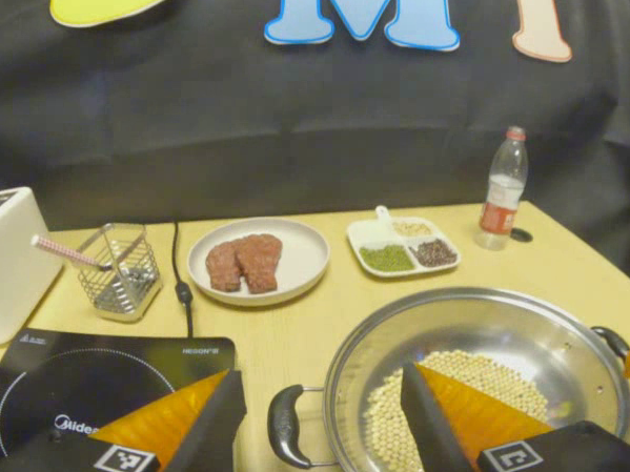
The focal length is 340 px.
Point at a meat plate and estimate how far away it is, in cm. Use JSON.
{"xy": [303, 259], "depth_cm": 52.9}
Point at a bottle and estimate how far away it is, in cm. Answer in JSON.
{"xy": [509, 167], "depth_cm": 47.6}
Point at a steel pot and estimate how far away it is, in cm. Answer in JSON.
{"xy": [500, 325], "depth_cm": 31.6}
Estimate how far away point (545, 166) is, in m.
0.679
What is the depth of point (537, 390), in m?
0.253
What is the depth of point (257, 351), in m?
0.366
